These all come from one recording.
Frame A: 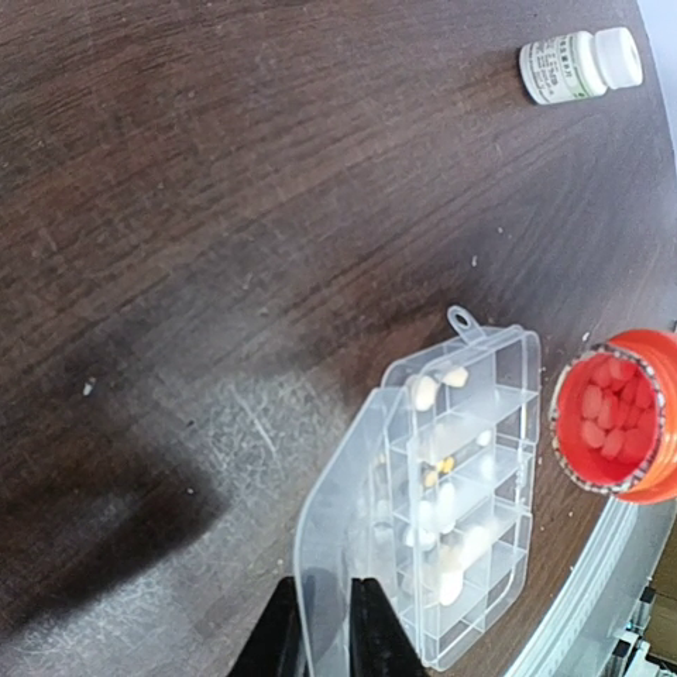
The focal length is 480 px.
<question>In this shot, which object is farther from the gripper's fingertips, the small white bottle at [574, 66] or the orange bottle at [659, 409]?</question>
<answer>the small white bottle</answer>
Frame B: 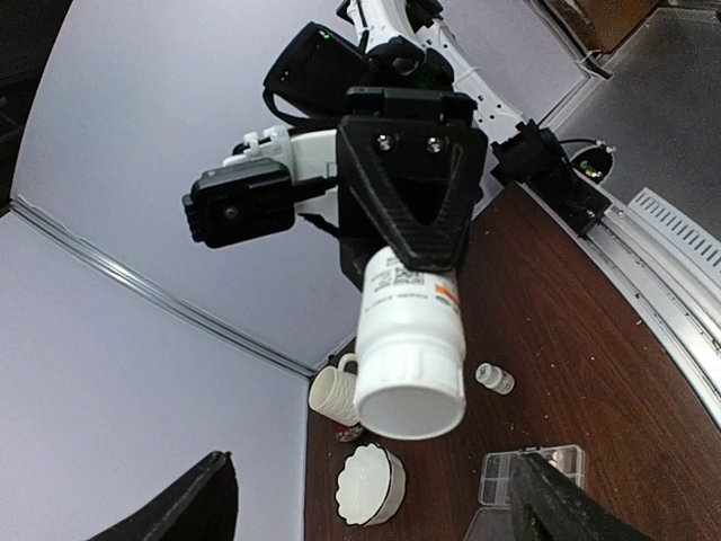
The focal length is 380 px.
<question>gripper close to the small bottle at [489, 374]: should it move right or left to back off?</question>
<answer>left</answer>
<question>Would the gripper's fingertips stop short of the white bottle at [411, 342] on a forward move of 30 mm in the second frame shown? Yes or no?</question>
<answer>no</answer>
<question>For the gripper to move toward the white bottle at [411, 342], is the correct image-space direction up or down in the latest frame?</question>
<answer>up</answer>
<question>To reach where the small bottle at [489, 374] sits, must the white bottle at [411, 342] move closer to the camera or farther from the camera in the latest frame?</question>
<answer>farther</answer>
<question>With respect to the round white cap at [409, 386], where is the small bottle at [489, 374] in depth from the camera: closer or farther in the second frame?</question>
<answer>farther</answer>
